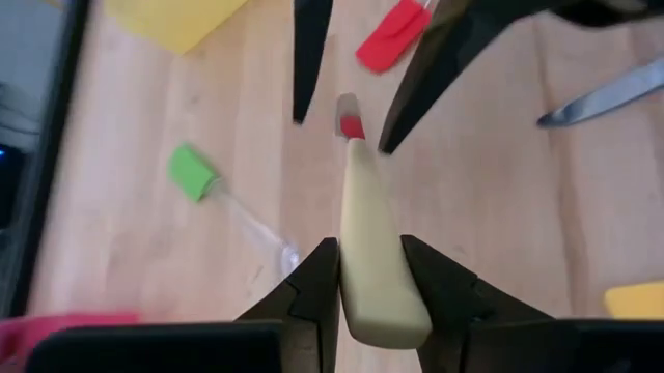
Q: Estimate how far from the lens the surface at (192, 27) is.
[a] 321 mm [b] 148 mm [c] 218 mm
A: a
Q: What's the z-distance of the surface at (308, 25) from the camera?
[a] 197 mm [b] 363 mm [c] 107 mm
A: c
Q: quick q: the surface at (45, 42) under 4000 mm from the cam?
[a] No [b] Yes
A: b
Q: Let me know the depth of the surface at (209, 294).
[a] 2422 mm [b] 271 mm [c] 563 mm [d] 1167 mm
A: b
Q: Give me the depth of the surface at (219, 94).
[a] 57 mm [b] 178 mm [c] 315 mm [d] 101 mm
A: c
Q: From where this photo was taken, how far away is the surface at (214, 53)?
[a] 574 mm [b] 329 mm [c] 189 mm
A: b
